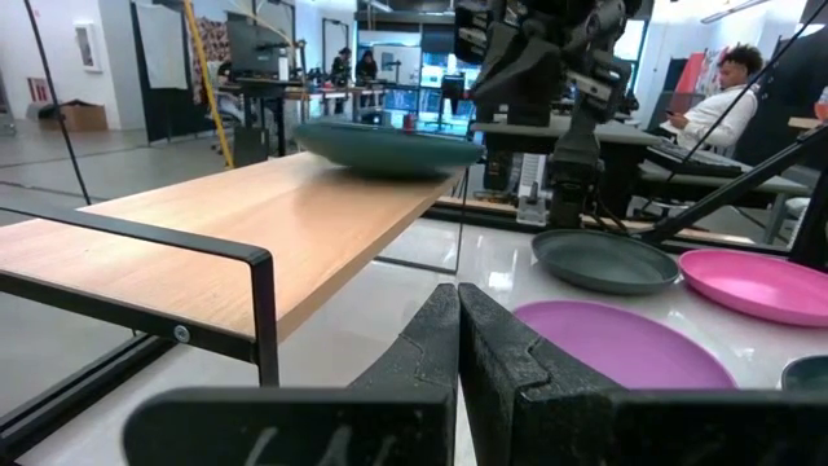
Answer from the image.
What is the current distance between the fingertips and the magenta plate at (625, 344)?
About 14.1 inches
